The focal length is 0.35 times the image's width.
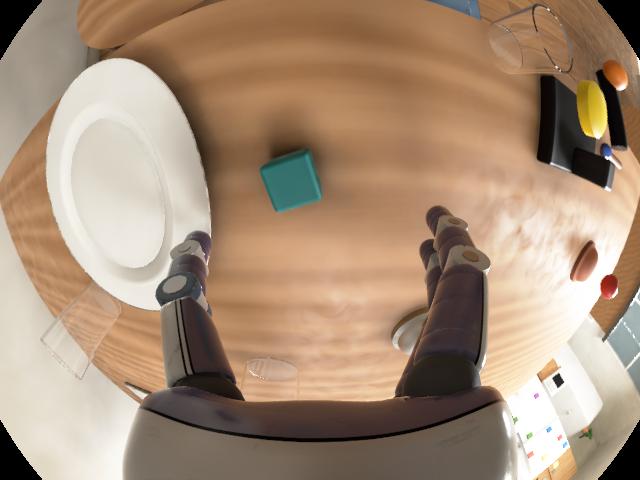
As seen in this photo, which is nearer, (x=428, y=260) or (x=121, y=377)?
(x=428, y=260)

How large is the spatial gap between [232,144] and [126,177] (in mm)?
107

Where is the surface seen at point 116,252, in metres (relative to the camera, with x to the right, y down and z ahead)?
(-0.224, 0.014, 0.170)

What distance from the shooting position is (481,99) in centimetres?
11.4

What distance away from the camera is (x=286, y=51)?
0.105 m

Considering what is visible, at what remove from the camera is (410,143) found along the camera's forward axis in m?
0.136

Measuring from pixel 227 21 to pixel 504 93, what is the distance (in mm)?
219

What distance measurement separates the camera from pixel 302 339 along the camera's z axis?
23.3cm

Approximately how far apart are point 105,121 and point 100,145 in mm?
24

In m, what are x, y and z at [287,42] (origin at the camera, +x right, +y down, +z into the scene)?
(-0.021, -0.128, 0.101)

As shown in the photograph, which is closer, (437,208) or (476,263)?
(476,263)

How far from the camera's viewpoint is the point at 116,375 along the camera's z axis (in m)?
0.407

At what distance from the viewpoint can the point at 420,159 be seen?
141mm

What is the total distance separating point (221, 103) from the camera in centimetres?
12.0

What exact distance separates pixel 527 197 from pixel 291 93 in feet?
0.777

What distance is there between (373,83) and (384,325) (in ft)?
0.744

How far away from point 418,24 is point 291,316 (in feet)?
0.908

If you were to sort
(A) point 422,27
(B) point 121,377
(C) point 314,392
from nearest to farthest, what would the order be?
(A) point 422,27 → (C) point 314,392 → (B) point 121,377

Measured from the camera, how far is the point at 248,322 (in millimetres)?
219

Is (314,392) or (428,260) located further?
(314,392)

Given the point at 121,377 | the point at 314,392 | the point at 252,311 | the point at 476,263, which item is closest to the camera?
the point at 476,263

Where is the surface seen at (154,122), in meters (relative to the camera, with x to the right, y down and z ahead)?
(-0.114, -0.081, 0.107)

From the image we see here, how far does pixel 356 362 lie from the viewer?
262 mm
